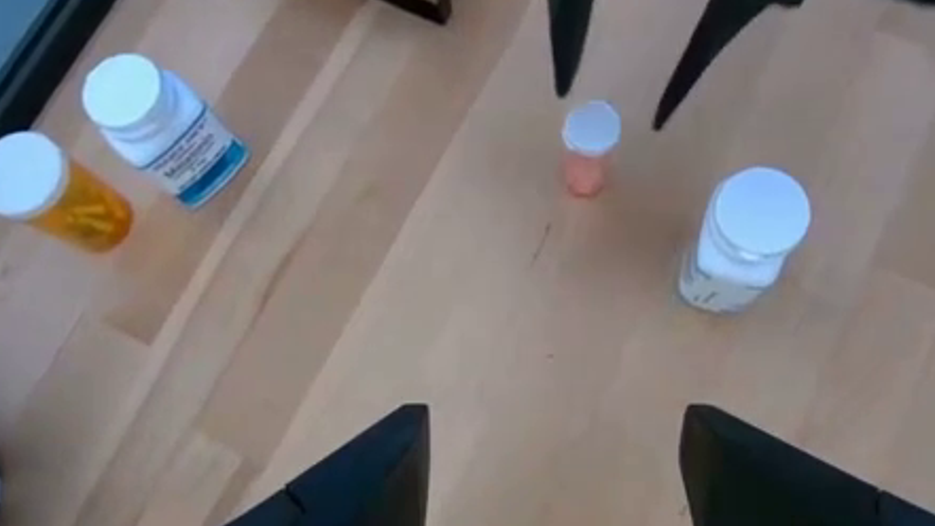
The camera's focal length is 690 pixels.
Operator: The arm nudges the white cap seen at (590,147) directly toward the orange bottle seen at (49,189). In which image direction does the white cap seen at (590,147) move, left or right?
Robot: Left.
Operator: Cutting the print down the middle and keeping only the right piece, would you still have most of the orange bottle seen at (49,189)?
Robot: No.
